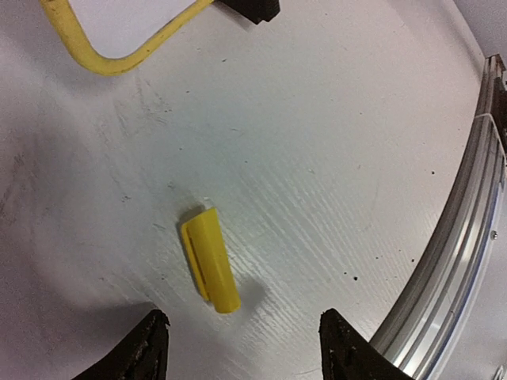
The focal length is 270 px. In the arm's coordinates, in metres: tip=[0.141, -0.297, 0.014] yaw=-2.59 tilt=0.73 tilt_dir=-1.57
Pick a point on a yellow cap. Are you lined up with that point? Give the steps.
Yellow cap: pixel (210, 260)
Going straight down, the gripper lands at: (236, 314)
Offset right in the picture ≈ -0.012 m
Offset up in the picture ≈ 0.025 m
Picture right, in the arm's axes = (cos(yaw), sin(yaw)) = (cos(-2.59), sin(-2.59)) = (-0.852, -0.524)
Picture up, in the arm's axes = (-sin(yaw), cos(yaw)) = (0.524, -0.852)
Move = offset right × picture right + offset up × picture up = -0.012 × (-0.852, -0.524) + 0.025 × (0.524, -0.852) = (0.023, -0.015) m
New position = tip + move = (0.141, -0.297) + (0.023, -0.015) = (0.164, -0.312) m
Distance to move = √(0.023² + (-0.015)²) = 0.027 m
Lined up (within 0.02 m)? 0.027 ≥ 0.02, so no
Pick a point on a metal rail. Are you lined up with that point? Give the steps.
Metal rail: pixel (467, 237)
Going straight down, the gripper lands at: (236, 314)
Offset right in the picture ≈ 0.224 m
Offset up in the picture ≈ 0.020 m
Picture right, in the arm's axes = (cos(yaw), sin(yaw)) = (cos(-2.59), sin(-2.59)) = (-0.852, -0.524)
Picture up, in the arm's axes = (-sin(yaw), cos(yaw)) = (0.524, -0.852)
Move = offset right × picture right + offset up × picture up = 0.224 × (-0.852, -0.524) + 0.020 × (0.524, -0.852) = (-0.180, -0.134) m
New position = tip + move = (0.141, -0.297) + (-0.180, -0.134) = (-0.039, -0.431) m
Distance to move = √((-0.180)² + (-0.134)²) = 0.224 m
Lined up (within 0.02 m)? 0.224 ≥ 0.02, so no
